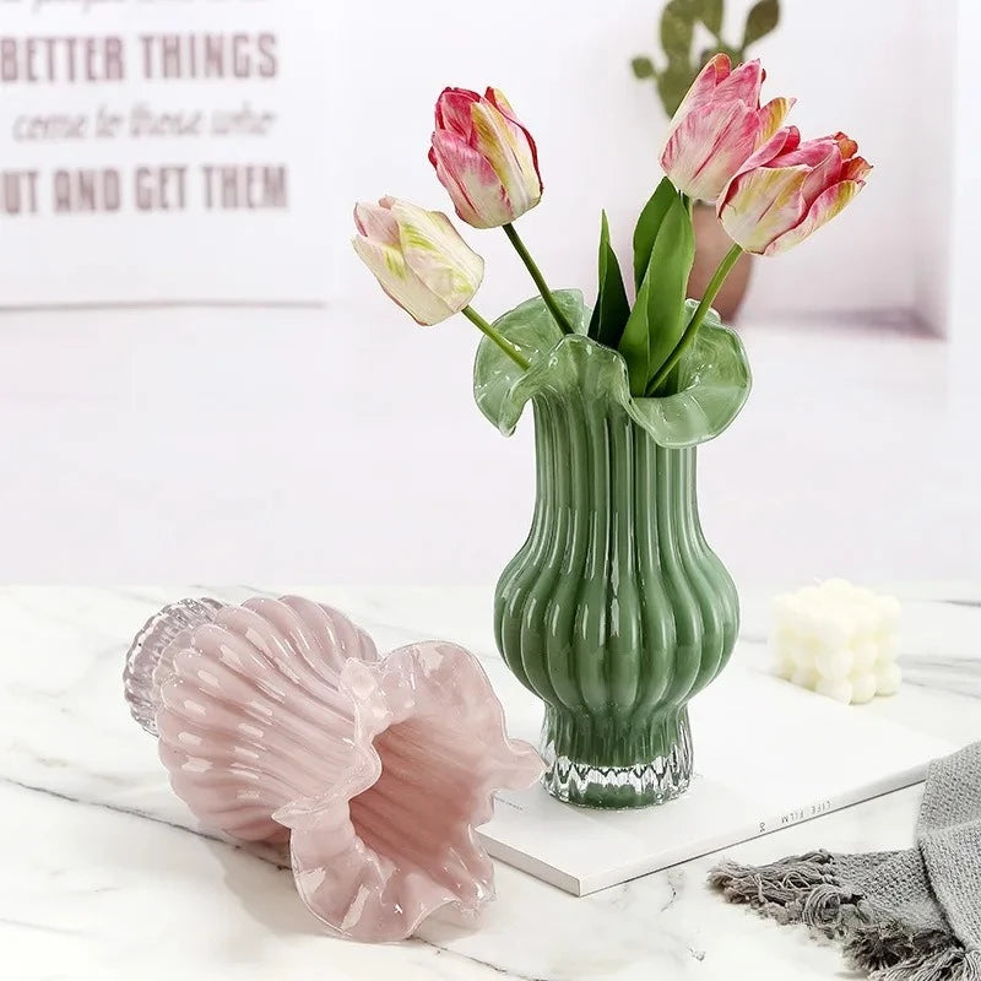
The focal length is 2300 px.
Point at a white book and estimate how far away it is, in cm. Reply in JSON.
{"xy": [727, 792], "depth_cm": 107.1}
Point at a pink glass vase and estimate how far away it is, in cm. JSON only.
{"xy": [330, 754], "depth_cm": 97.7}
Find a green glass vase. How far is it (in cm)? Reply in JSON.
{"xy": [614, 556], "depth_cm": 103.2}
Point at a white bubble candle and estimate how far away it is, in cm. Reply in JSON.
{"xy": [838, 640], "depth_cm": 120.0}
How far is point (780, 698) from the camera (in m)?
1.199
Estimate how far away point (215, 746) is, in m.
0.988
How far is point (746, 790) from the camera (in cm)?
107.4
